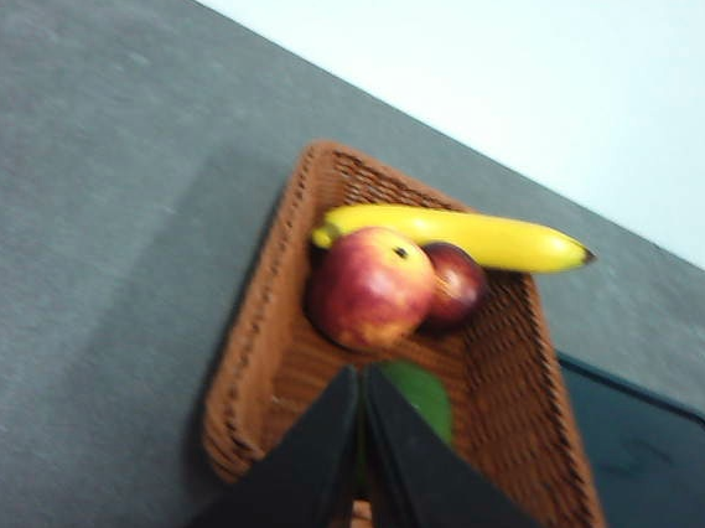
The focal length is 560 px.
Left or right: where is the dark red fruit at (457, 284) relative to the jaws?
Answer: That's right.
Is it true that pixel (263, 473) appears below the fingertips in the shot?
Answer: Yes.
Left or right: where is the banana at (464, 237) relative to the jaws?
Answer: That's right.
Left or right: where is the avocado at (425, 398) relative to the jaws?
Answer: That's right.
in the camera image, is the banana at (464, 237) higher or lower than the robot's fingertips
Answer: In the camera image, the banana at (464, 237) appears higher than the robot's fingertips.
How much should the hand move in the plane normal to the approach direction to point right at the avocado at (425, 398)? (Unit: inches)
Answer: The sideways and vertical offset from the gripper's axis to the avocado at (425, 398) is 1.2in to the right and 3.5in down.
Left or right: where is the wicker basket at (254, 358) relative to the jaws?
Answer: That's left.
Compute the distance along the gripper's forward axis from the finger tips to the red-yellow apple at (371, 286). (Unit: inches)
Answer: That'd be 7.0in.
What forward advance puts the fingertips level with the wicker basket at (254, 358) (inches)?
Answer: 4.3in from the fingertips.
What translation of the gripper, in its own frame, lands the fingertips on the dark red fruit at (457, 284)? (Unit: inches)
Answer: Shift 2.4in to the right, 3.1in down and 8.9in forward.
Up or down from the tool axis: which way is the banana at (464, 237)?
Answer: For pointing at the banana at (464, 237), the required vertical shift in the tool frame is down.
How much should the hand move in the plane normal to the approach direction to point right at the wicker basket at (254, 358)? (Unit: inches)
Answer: The in-plane displacement from the gripper axis to the wicker basket at (254, 358) amounts to 1.9in to the left and 2.4in down.
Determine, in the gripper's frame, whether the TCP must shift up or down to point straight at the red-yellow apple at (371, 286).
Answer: It's down.
